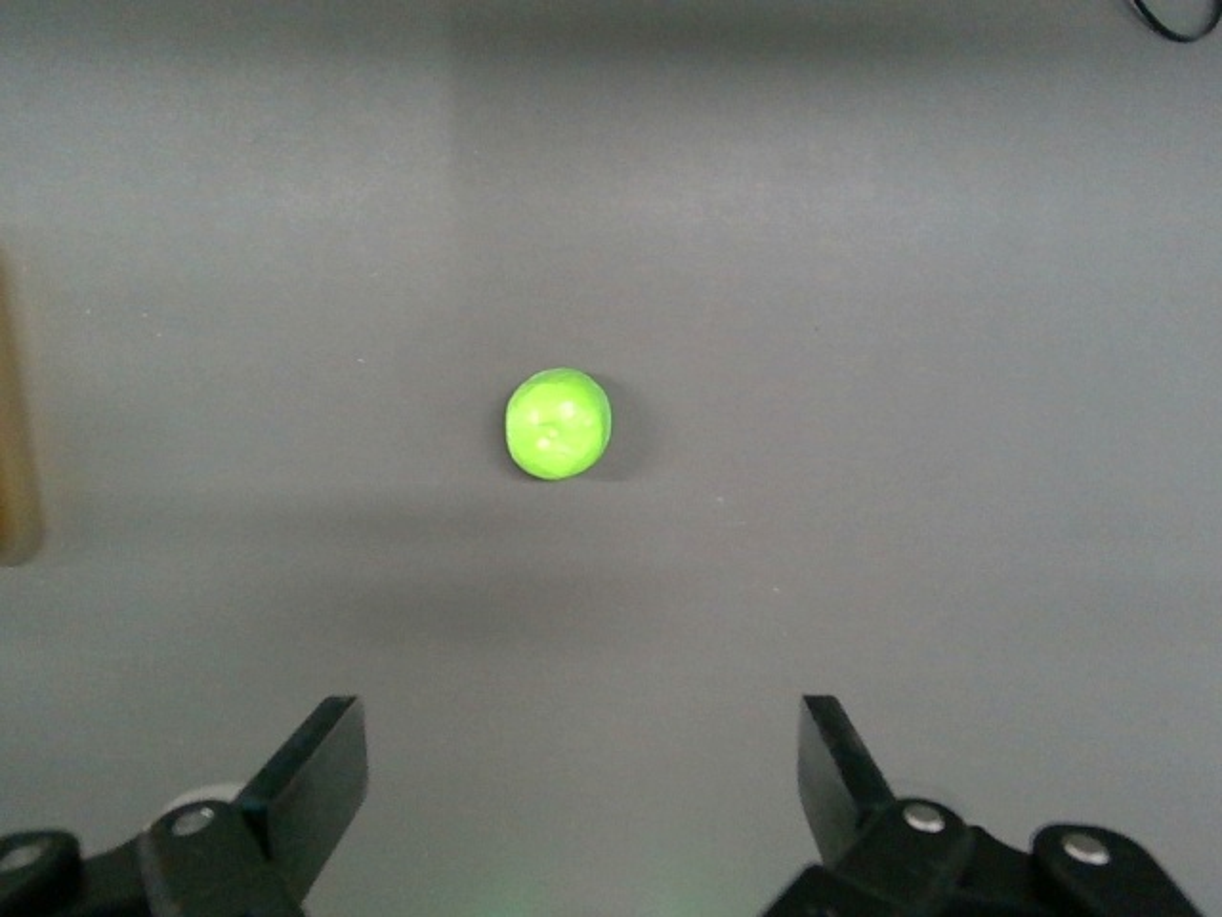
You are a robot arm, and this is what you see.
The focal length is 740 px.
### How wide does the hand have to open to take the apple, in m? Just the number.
0.073

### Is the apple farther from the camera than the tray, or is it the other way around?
tray

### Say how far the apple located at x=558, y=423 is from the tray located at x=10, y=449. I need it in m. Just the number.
0.445

